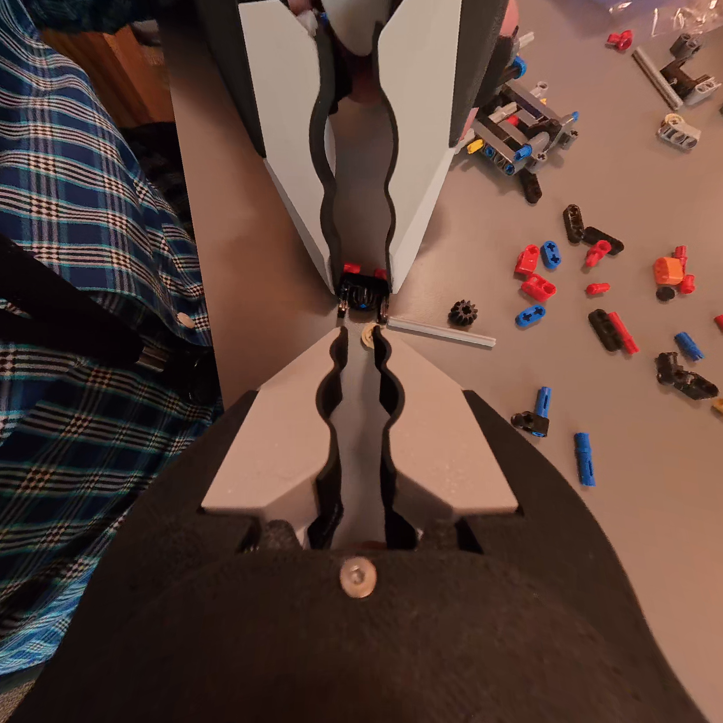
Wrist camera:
[request] Identify the one closer to the camera: the spot at pixel (602, 86) or the spot at pixel (31, 426).
A: the spot at pixel (602, 86)
B: the spot at pixel (31, 426)
[reply] B
[request] How far away does the spot at pixel (148, 249) sit from the point where this was shot?
A: 21.9 centimeters
B: 10.1 centimeters
C: 32.3 centimeters
D: 14.8 centimeters
[reply] D
[request] Where along the depth axis is the spot at pixel (102, 63), counting from the camera?
A: 43.7 centimeters
B: 63.7 centimeters
C: 92.8 centimeters
[reply] A
[request] How far apart are the spot at pixel (602, 86) and the spot at pixel (102, 63) in real space, point to point?
A: 61.6 centimeters
B: 88.2 centimeters
[reply] A
[request] How far is the spot at pixel (608, 113) from where the picture was taken?
A: 44.8 centimeters
B: 30.6 centimeters
C: 20.9 centimeters
[reply] C
[request] Quick one: the spot at pixel (551, 22) or the spot at pixel (64, 467), which is farther out from the camera?
A: the spot at pixel (551, 22)
B: the spot at pixel (64, 467)
[reply] A
